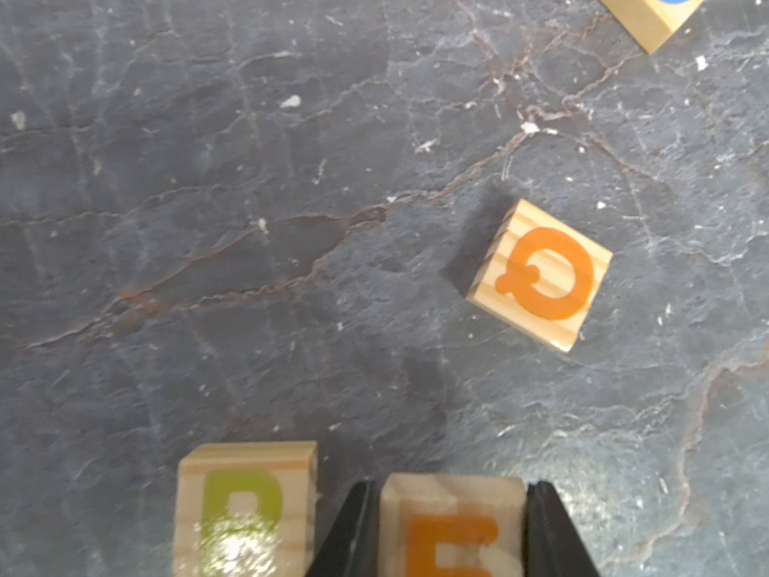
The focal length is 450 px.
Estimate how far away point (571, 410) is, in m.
0.132
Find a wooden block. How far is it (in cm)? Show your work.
Position in the image: (245, 486)
Edge pixels: (175, 520), (313, 520)
Span in pixels = 313 - 175 = 138 px
Real span ≈ 3.1 cm
Depth = focal length × real span / span in pixels = 450 × 3.1 / 138 = 10.1 cm
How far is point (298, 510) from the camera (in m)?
0.106
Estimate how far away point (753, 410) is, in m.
0.140
